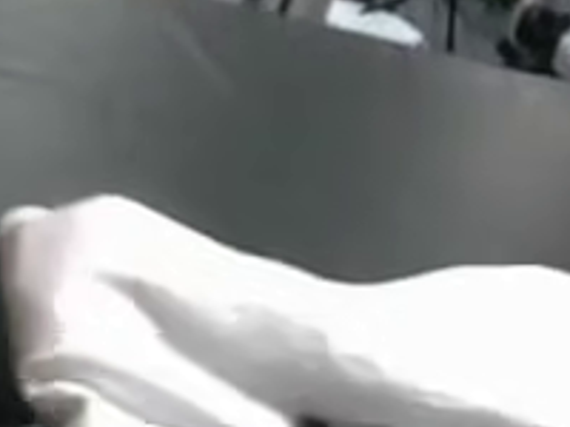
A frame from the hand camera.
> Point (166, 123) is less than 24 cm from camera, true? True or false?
False
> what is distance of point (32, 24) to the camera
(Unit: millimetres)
411 mm
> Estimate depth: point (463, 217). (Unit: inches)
16 in
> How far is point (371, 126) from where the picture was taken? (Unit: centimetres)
46 cm
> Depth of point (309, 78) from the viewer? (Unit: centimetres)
48 cm
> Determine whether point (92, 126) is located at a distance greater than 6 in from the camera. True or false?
True
